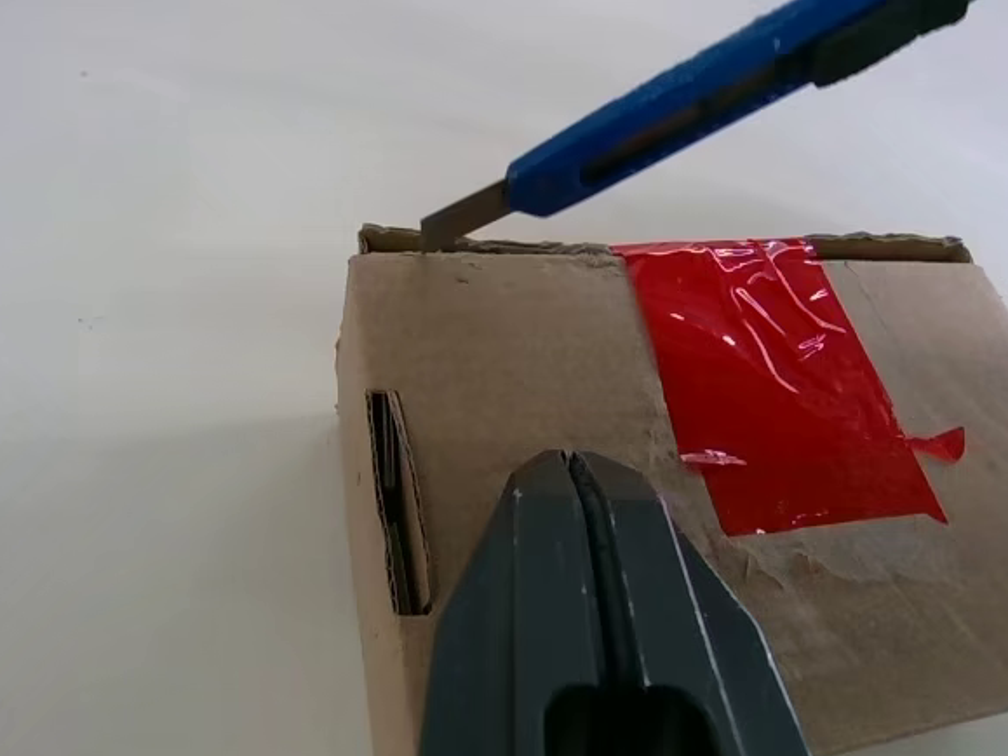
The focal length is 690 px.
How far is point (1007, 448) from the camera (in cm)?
12.4
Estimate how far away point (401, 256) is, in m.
0.117
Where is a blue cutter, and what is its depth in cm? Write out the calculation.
Location: (697, 98)
Opposite edges: (673, 68), (705, 136)
Size in pixels = √((705 - 673)² + (136 - 68)²) = 75 px
Actual size ≈ 1.1 cm
Depth = focal length · actual size / size in pixels = 690 · 1.1 / 75 = 10.1 cm
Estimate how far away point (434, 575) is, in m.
0.091
